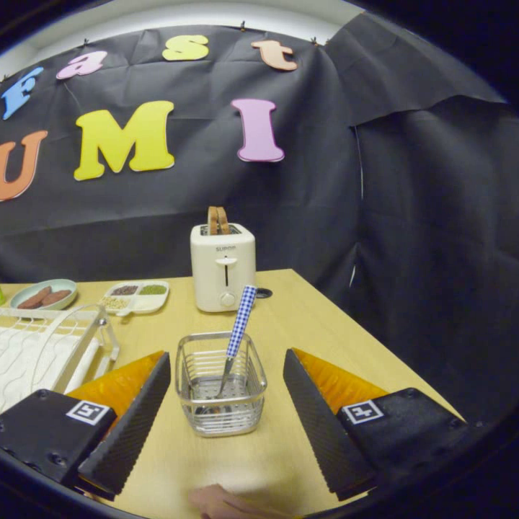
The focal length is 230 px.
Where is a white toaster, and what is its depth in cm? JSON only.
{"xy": [220, 251], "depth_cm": 41.4}
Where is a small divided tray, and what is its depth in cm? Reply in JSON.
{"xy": [125, 300], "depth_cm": 49.8}
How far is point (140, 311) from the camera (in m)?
0.46
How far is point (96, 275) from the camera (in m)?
0.70
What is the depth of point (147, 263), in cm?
73.1
